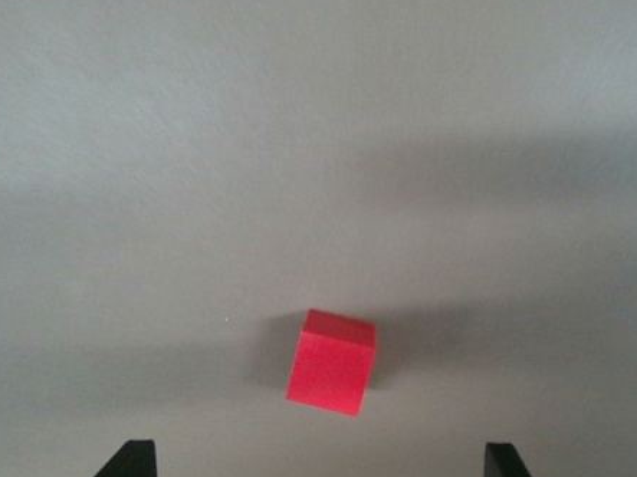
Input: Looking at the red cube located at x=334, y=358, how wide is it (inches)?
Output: 1.4
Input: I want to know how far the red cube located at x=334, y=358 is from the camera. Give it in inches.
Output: 10.0
